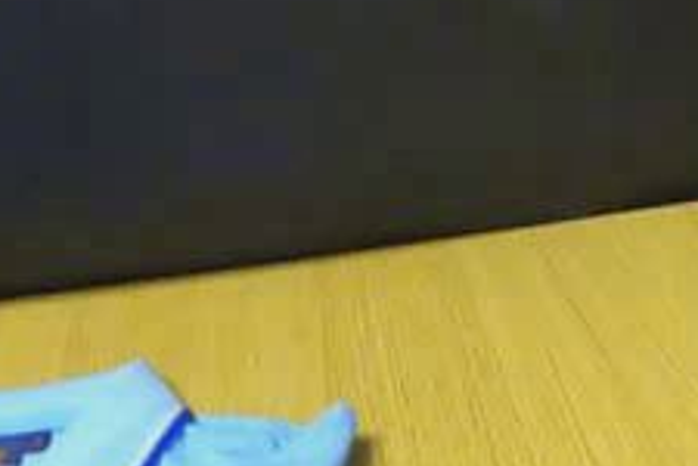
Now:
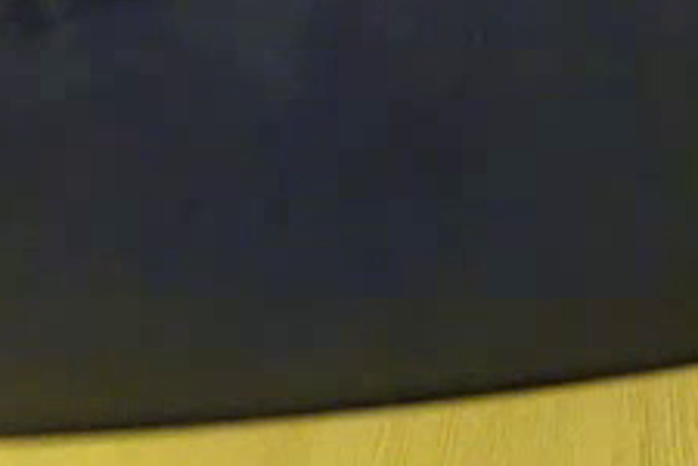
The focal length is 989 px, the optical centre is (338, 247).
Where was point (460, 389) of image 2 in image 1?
[134, 276]
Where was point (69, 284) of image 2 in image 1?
out of view
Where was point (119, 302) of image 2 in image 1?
out of view
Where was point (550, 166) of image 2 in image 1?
[230, 50]
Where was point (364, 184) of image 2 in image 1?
[45, 65]
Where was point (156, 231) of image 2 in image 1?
out of view
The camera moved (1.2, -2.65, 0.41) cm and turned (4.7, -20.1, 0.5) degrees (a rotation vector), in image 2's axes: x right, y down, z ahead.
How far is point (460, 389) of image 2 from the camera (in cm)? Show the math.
In image 1: (134, 276)
Lens distortion: too large to triangulate
Depth by eye ~ 54.0 cm
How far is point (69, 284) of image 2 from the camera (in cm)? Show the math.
In image 1: out of view, so can't triangulate
Depth by eye ~ 54.8 cm
